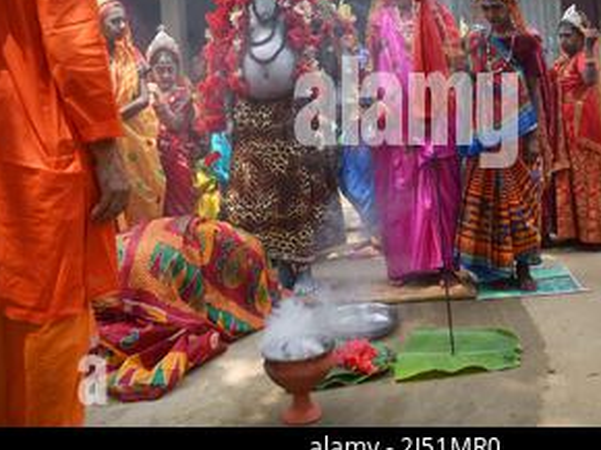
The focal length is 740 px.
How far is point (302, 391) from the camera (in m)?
2.996
